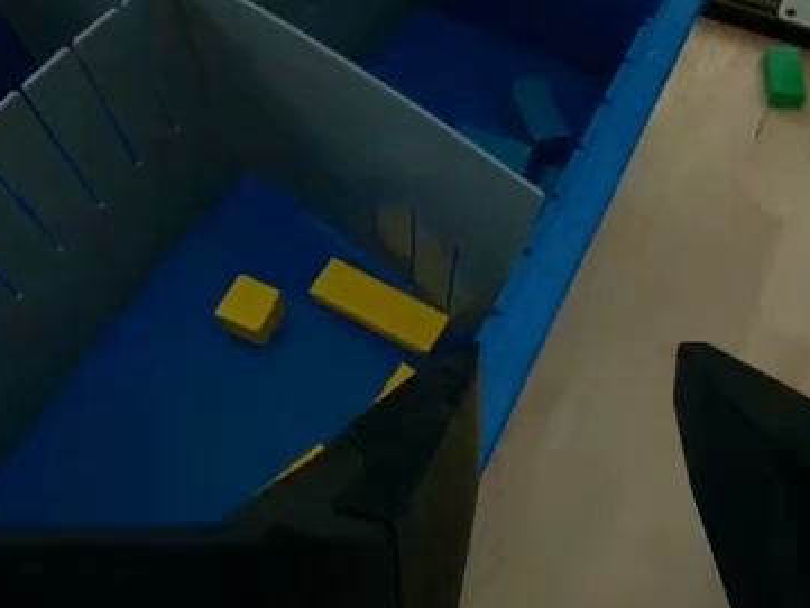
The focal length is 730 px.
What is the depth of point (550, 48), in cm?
60.0
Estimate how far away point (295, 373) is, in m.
0.455
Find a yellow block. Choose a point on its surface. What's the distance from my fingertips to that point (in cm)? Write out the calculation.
Where the fingertips would meet: pixel (581, 375), depth ≈ 11.0 cm
Yellow block: pixel (346, 288), depth ≈ 47.7 cm
Ahead = object depth - fingertip depth = 47.7 - 11.0 = 36.7 cm
Right of the fingertips ≈ -12.0 cm
Down from the fingertips ≈ 0.7 cm
Distance = sqrt(ahead^2 + right^2 + down^2) = sqrt(36.7^2 + (-12.0)^2 + 0.7^2) = 38.6 cm
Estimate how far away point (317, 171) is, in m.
0.455
